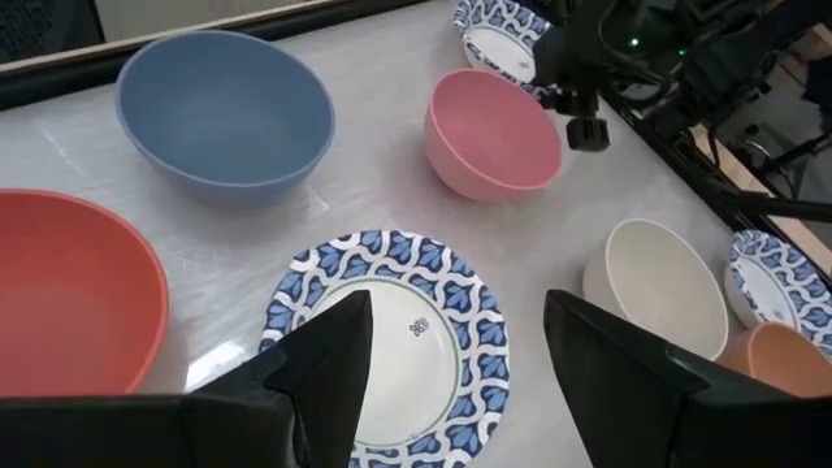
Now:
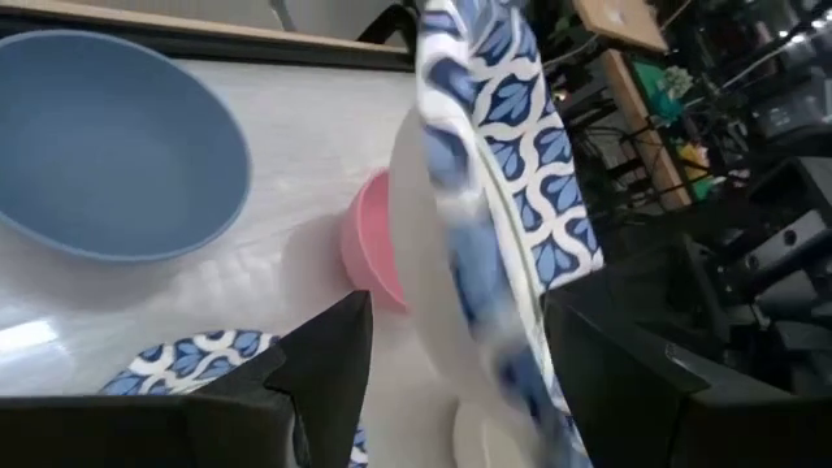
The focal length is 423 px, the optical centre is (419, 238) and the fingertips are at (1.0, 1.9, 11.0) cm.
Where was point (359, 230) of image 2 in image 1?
[439, 131]
